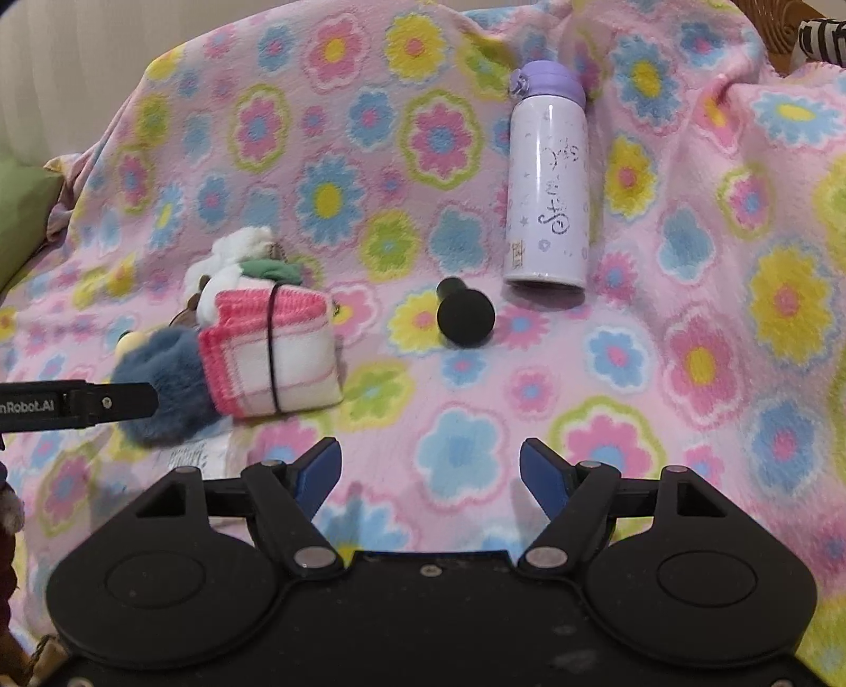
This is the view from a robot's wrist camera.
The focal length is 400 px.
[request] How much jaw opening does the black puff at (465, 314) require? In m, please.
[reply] Around 0.038 m across.
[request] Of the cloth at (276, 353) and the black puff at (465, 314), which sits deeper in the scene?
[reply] The black puff, by depth.
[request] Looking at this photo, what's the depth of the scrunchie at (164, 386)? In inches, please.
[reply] Looks like 7.8 in.
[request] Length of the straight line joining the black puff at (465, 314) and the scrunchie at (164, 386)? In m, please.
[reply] The distance is about 0.197 m.
